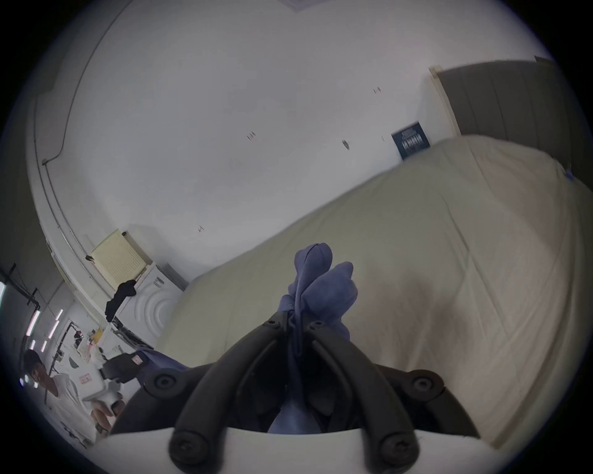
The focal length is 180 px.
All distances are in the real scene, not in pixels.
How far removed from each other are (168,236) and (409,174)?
1.504 metres

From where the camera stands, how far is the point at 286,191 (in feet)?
2.804

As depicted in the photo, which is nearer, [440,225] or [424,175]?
[440,225]

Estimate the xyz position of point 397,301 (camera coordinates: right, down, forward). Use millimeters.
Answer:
(181, 115, 269)

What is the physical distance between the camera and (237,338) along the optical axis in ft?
1.462

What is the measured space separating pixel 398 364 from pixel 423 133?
0.943 m

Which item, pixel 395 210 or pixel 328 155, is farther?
pixel 328 155

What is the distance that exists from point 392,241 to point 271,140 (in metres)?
0.668

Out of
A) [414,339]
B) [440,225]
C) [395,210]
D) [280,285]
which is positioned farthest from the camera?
[280,285]

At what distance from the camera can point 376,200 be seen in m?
0.560

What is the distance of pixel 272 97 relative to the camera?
24.08 inches

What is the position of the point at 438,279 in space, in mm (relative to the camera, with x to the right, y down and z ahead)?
(252, 74, 239)

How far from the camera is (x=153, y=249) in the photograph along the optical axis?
119.5 centimetres

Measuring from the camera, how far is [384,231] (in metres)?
0.425

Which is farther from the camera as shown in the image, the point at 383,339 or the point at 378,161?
the point at 378,161

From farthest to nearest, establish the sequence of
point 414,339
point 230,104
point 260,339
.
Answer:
point 230,104 → point 414,339 → point 260,339

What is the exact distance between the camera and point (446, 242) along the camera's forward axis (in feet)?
0.892

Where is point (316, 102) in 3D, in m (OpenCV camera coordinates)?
(0.088, -0.588, 0.615)

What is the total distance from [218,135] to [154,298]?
1.216m

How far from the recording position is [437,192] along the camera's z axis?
1.240 feet

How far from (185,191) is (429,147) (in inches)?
52.50

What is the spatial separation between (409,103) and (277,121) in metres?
0.635

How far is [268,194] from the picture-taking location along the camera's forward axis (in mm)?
870
